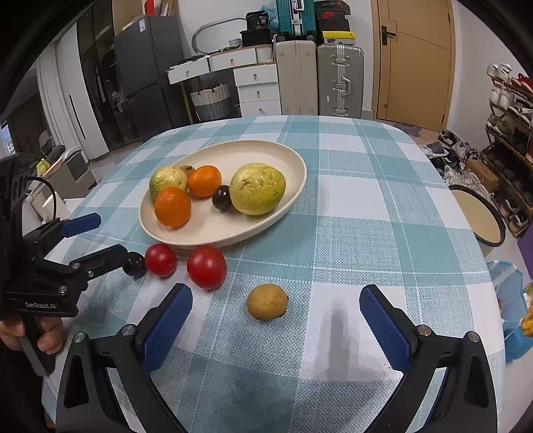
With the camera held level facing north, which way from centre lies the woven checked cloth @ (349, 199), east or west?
East
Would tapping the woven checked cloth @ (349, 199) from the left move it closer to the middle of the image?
No
